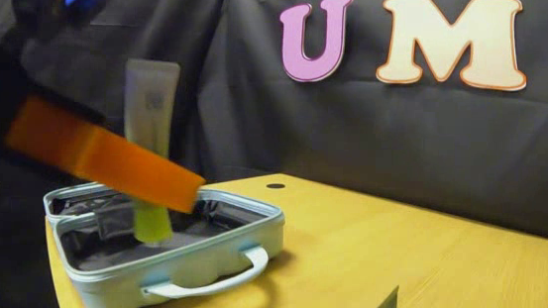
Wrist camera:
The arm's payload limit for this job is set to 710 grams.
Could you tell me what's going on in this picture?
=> An orange-fingered gripper holds a pale tube over an open light blue case on a yellow wooden table, with the letters U and M on a black cloth behind.
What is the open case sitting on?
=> The open case is sitting on a yellow wooden table.
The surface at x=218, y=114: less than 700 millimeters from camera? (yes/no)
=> No
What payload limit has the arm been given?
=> 710 grams
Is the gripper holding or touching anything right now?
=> A pale tube with a yellow-green end
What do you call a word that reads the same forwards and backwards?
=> It is called a palindrome.
